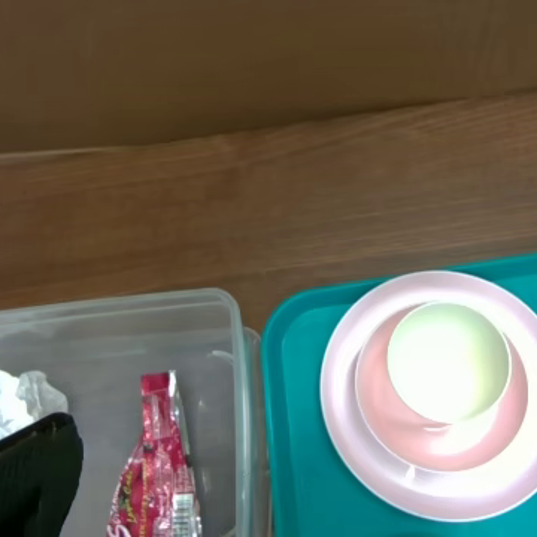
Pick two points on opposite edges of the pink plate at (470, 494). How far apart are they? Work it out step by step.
Real span ≈ 18.2 cm
Edges: (392, 503), (494, 285)
Span in the image = √((494 − 392)² + (503 − 285)²) = 241 px
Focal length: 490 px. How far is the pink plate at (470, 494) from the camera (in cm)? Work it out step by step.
Depth = focal length × real span ÷ span in the image = 490 × 18.2 ÷ 241 = 37.0 cm
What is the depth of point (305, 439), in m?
0.38
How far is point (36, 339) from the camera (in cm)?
42.1
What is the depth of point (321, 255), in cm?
44.7
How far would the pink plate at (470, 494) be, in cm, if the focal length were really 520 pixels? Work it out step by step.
Depth = focal length × real span ÷ span in the image = 520 × 18.2 ÷ 241 = 39.3 cm
